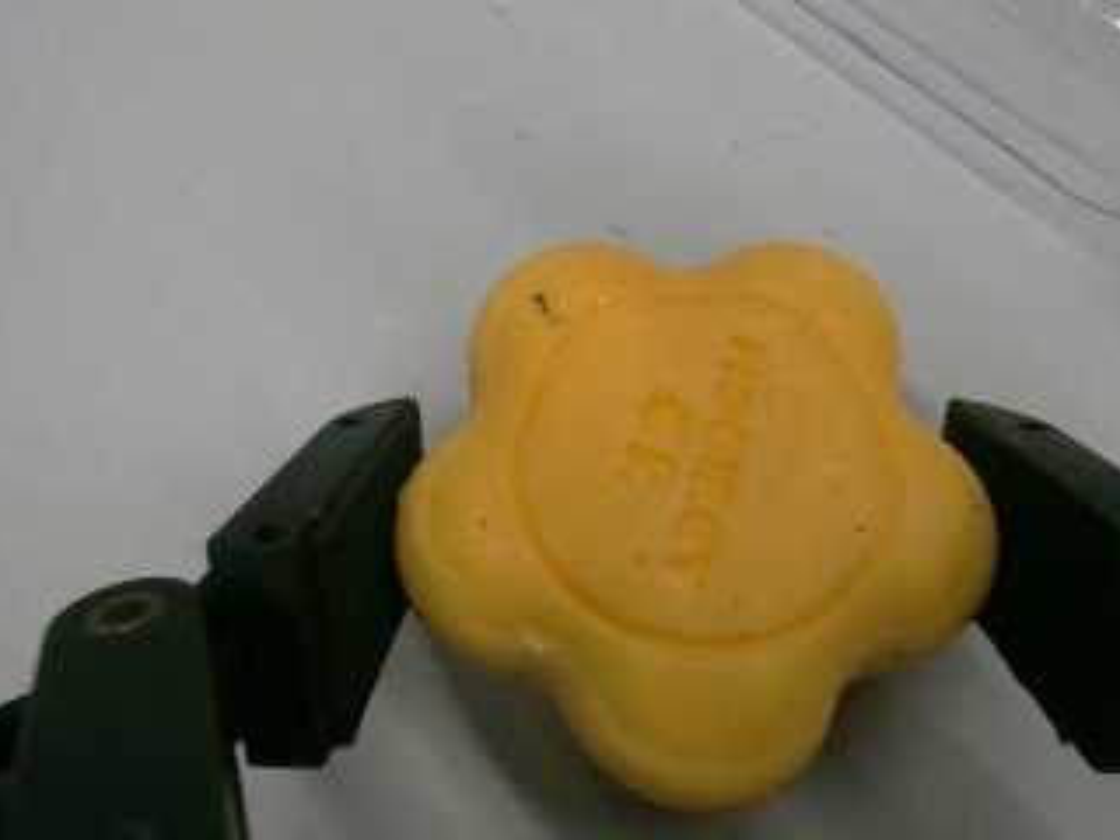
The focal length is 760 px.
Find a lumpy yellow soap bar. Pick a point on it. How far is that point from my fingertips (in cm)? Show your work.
Where the fingertips would meet: at (671, 463), depth ≈ 11.2 cm
Lumpy yellow soap bar: at (698, 526), depth ≈ 7.5 cm
Forward = object depth - fingertip depth = 7.5 - 11.2 = -3.7 cm
Right of the fingertips ≈ 0.0 cm
Down from the fingertips ≈ 0.4 cm
Total distance = √(forward² + right² + down²) = √((-3.7)² + 0.0² + 0.4²) = 3.7 cm
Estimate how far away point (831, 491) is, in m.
0.076
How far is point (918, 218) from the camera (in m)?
0.128
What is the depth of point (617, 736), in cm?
7.2
